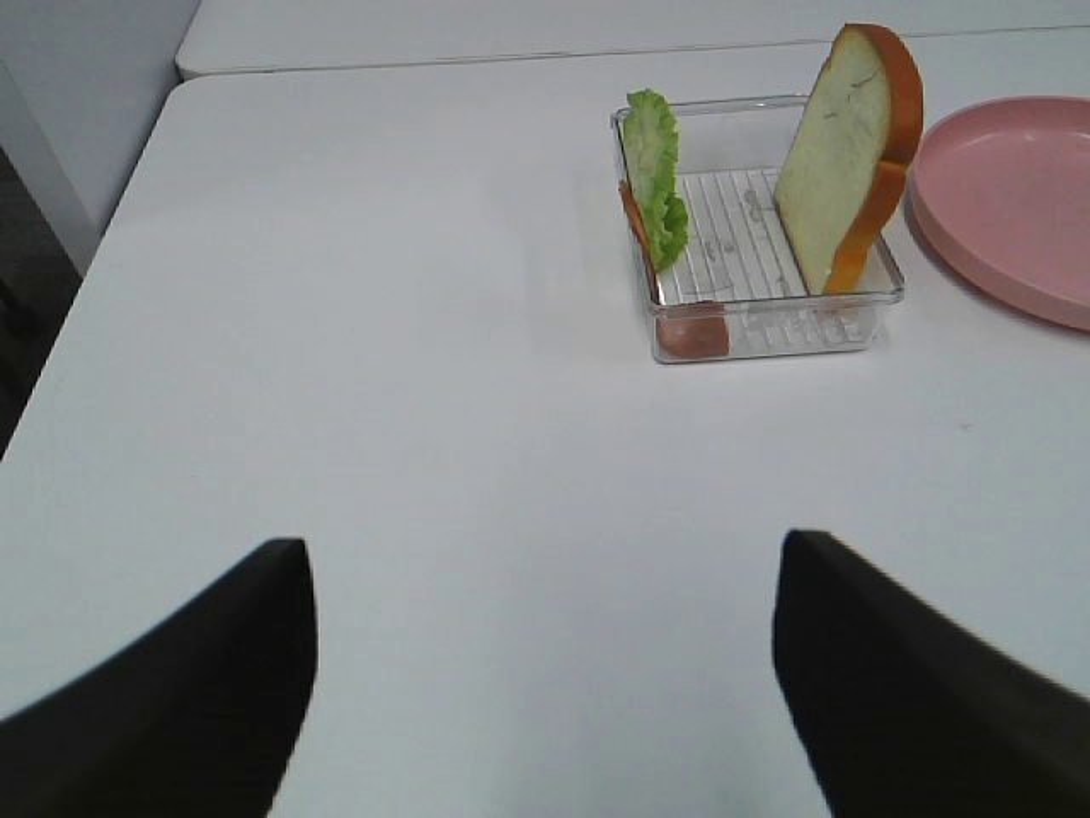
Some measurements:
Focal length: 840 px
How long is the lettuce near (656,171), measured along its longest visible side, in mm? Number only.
106
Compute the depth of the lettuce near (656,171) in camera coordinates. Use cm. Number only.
48.3
